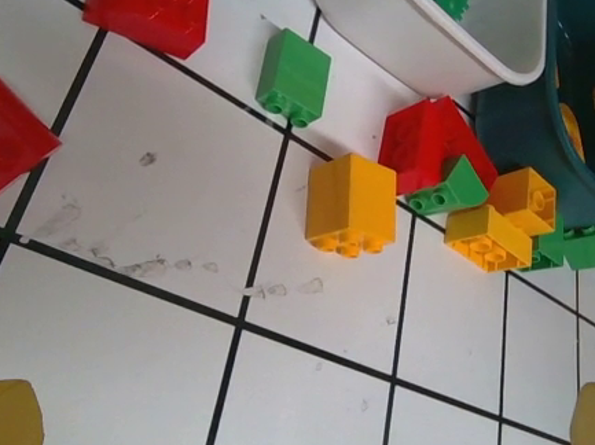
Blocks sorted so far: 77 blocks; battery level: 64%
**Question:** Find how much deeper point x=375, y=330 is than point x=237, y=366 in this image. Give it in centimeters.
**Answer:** 6 cm.

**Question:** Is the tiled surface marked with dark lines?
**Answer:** Yes, it is.

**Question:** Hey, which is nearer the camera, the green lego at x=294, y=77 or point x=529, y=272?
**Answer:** The green lego at x=294, y=77.

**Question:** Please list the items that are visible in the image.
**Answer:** Red, green and yellow-orange toy blocks, a white container and a dark teal container are visible on a tiled surface.

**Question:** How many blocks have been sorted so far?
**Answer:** 77 blocks.

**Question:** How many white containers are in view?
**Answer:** There is one white container in view.

